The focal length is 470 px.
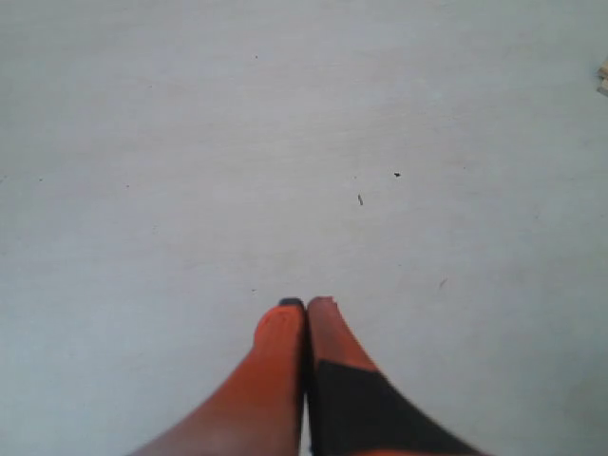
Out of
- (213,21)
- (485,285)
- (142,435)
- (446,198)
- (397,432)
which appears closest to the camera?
(397,432)

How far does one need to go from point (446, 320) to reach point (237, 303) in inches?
5.57

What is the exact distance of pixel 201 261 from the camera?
33.0 centimetres

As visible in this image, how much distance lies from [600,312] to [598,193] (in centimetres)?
9.0

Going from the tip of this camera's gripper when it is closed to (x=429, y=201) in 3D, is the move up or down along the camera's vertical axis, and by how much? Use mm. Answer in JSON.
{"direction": "up", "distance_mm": 36}

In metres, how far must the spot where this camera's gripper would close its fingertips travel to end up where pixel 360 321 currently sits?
0.20

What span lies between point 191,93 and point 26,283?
186mm

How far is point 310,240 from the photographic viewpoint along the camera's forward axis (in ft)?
1.10

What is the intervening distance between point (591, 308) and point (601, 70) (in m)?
0.20

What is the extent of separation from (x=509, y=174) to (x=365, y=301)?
5.94 inches

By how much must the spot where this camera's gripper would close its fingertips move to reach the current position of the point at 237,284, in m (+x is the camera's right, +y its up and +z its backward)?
(-0.047, -0.022, -0.205)

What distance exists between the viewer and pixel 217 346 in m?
0.31

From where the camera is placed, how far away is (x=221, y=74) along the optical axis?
1.294 ft

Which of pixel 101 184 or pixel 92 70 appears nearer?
pixel 101 184

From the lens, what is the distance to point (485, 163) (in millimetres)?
362

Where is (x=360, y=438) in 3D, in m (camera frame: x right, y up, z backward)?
(0.008, -0.031, -0.062)

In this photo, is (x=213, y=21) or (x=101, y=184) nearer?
(x=101, y=184)

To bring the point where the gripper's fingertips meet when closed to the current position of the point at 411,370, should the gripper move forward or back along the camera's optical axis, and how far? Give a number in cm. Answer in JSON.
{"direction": "forward", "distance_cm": 18.3}

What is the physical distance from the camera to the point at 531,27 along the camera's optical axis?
1.366 feet

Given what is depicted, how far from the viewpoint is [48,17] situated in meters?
0.42

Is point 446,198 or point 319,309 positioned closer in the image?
point 319,309

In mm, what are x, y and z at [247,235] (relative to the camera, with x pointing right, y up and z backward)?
(-40, -20, -338)

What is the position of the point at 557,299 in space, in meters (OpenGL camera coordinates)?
(0.173, -0.063, -0.321)

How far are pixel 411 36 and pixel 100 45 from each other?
26.9 centimetres

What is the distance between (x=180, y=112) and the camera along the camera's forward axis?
379 millimetres

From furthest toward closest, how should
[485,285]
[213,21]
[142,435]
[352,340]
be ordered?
[213,21]
[485,285]
[142,435]
[352,340]

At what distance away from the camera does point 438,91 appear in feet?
1.27
